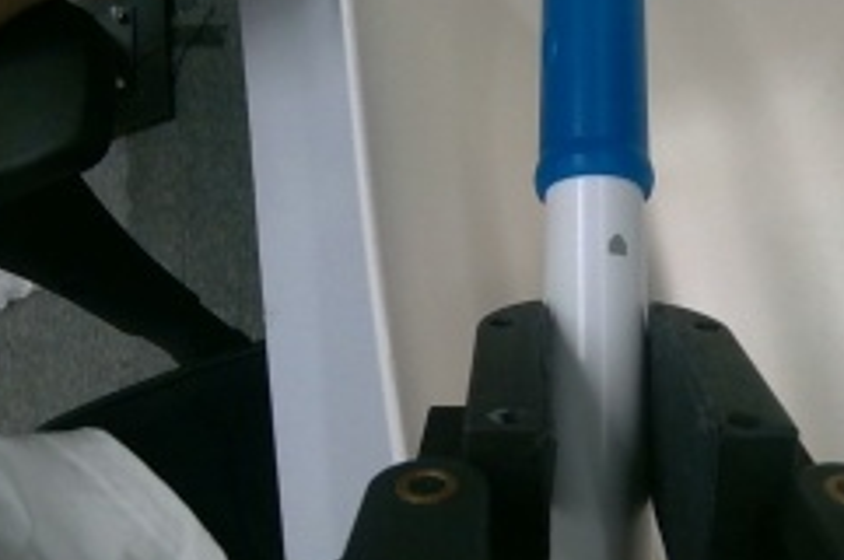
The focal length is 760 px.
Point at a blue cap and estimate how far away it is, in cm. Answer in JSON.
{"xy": [597, 145], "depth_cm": 10.5}
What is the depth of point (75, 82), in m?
0.316
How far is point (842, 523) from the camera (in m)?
0.063
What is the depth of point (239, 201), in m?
1.147
